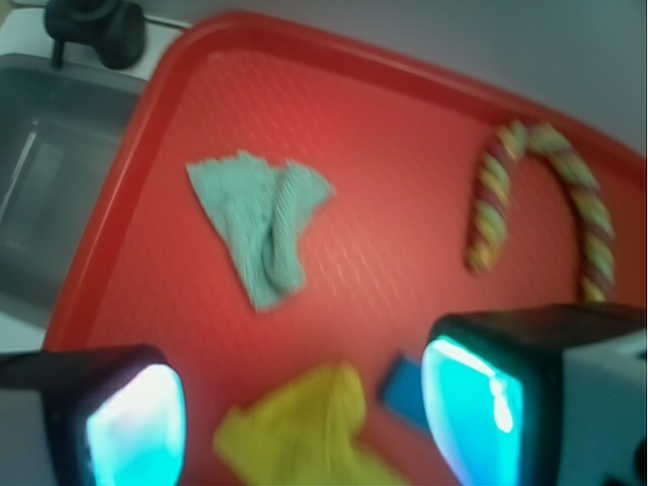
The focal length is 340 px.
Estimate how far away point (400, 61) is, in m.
0.215
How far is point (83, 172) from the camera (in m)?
0.232
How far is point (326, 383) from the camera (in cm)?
17.8
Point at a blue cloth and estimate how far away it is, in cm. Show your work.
Position in the image: (259, 207)
Edges: (224, 239), (330, 185)
Apparent span = √((330 − 224)² + (239 − 185)²) = 119 px
True span ≈ 7.0 cm
Depth = focal length × true span / apparent span = 340 × 7.0 / 119 = 20.0 cm
